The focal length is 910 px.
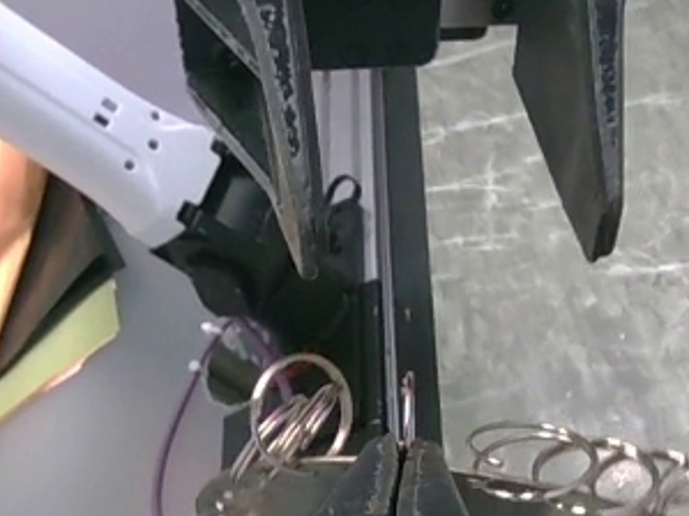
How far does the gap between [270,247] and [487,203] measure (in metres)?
0.160

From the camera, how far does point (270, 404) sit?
61.6 centimetres

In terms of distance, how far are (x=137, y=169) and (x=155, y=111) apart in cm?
4.0

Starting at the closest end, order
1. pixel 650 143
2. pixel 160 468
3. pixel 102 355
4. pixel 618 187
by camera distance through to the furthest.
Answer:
pixel 618 187, pixel 650 143, pixel 160 468, pixel 102 355

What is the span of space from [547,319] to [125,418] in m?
0.349

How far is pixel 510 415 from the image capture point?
50.8 centimetres

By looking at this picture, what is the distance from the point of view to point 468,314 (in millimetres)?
571

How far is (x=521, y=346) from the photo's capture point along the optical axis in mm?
531

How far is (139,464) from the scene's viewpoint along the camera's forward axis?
667 millimetres

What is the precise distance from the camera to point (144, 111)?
525mm

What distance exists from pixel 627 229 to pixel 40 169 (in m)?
0.657

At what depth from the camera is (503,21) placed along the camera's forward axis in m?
0.228

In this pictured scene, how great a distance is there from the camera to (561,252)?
55.6 centimetres

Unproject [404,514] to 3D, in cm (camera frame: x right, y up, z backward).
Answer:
(0.7, -3.0, -10.4)

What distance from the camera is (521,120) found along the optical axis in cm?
64.8

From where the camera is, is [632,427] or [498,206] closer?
[632,427]

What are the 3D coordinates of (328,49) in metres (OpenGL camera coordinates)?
(-0.003, 0.049, -0.222)

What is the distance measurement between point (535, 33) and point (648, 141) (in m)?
0.401

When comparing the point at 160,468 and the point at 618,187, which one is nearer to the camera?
the point at 618,187

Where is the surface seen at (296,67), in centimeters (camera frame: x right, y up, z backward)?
(-0.8, 3.3, -16.3)

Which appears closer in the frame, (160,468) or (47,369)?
(160,468)

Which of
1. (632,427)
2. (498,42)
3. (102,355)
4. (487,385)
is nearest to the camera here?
(632,427)

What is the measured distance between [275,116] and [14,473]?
670 mm
